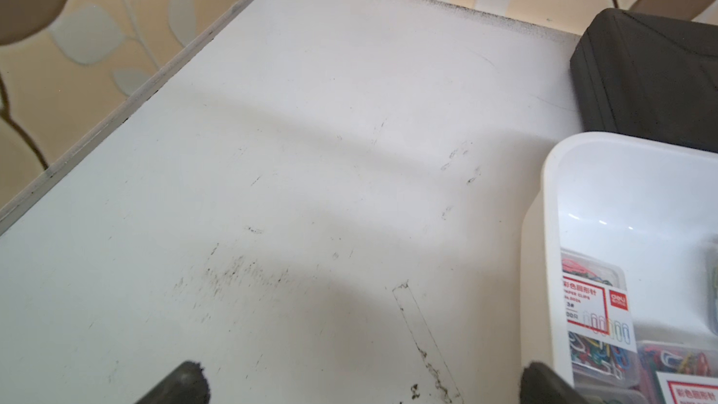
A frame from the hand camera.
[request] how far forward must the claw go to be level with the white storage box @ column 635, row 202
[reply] 5.7in along the approach axis.
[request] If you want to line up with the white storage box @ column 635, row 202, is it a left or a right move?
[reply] Right, judging by the image.
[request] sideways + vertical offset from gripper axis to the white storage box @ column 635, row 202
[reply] It's 7.7in to the right and 0.9in down.
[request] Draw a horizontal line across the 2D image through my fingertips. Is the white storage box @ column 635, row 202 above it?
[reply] Yes.
